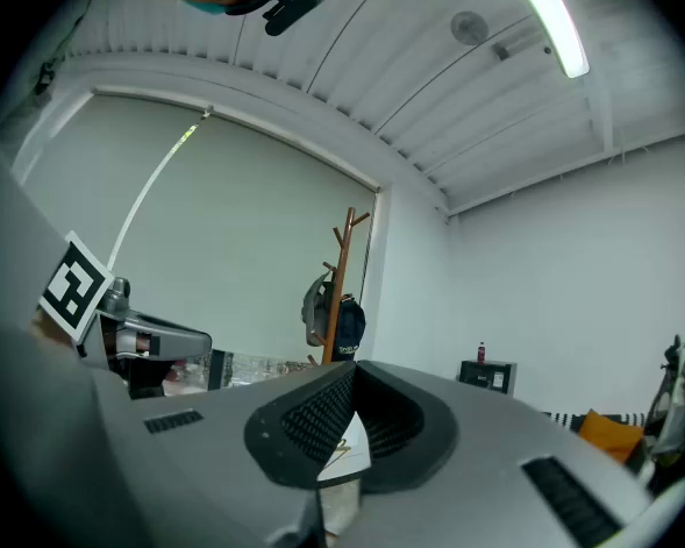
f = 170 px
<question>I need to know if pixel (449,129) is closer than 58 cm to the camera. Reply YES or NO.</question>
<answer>NO</answer>
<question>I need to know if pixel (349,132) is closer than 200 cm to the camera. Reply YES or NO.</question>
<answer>YES</answer>
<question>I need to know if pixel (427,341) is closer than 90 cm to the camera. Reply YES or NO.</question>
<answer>NO</answer>
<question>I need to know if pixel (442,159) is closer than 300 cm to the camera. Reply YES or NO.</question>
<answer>YES</answer>
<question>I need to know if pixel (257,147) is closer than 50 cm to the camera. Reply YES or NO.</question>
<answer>NO</answer>
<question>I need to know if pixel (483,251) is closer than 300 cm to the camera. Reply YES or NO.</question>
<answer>YES</answer>
